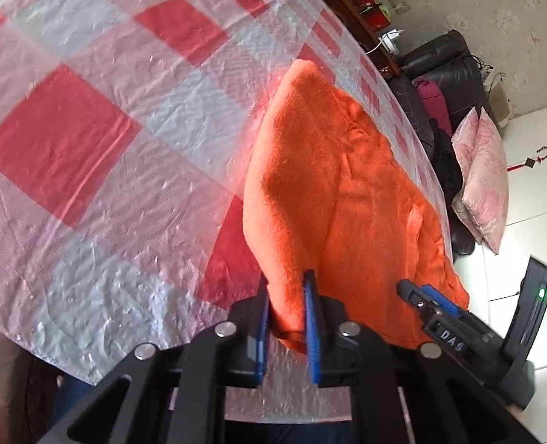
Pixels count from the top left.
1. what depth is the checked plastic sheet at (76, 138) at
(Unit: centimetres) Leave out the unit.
8.5
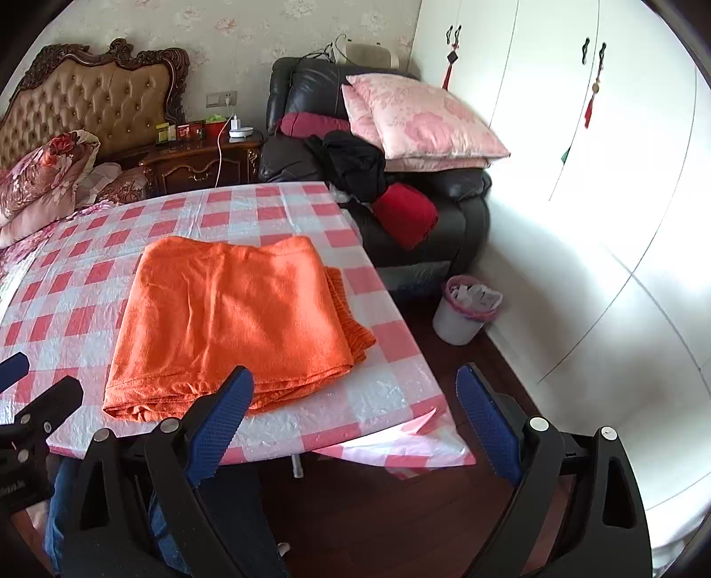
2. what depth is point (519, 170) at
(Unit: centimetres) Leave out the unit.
83.5
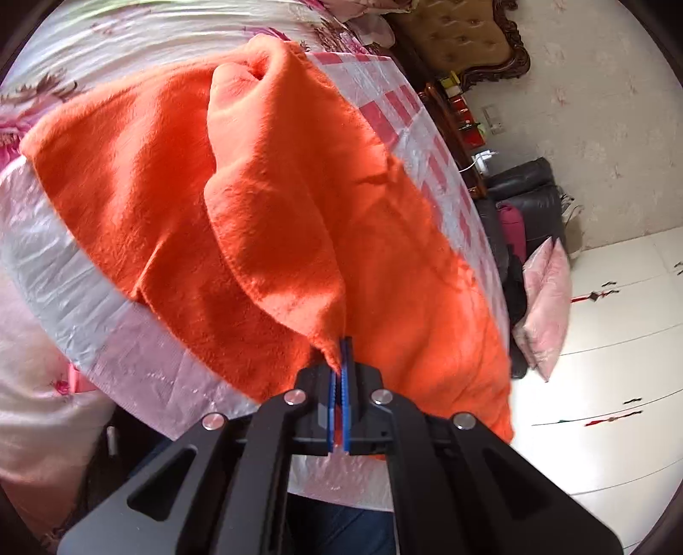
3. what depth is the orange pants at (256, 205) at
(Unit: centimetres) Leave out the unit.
9.3
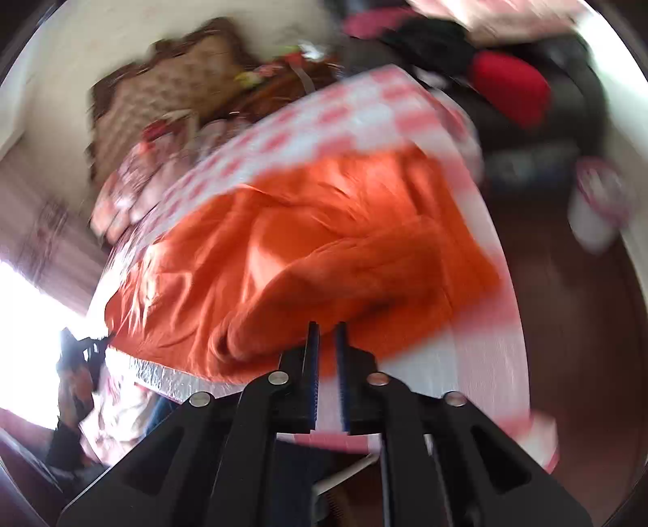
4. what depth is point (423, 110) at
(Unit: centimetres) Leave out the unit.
25.3
